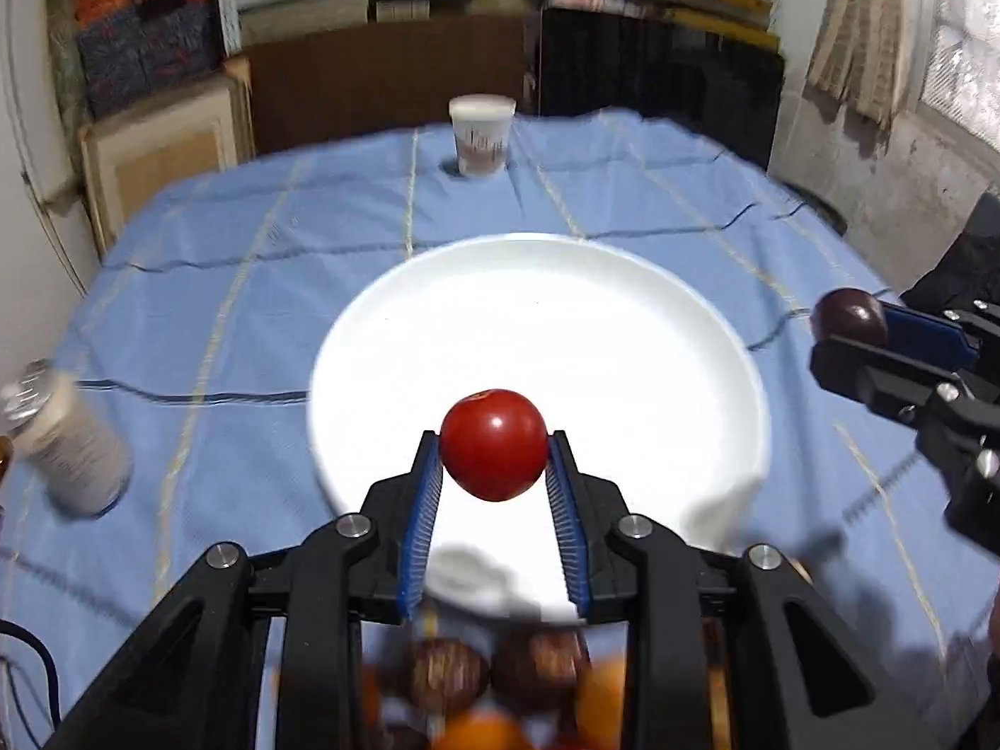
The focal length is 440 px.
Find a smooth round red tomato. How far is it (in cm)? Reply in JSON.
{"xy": [492, 451], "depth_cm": 10.7}
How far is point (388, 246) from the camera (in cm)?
37.7
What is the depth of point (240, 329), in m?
0.297
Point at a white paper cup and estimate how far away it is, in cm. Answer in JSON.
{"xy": [483, 134], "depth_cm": 42.9}
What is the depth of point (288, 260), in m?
0.360
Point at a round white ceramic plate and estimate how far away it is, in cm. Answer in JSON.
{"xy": [675, 324], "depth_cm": 28.1}
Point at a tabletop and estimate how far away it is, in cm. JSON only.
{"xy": [229, 296], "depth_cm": 32.4}
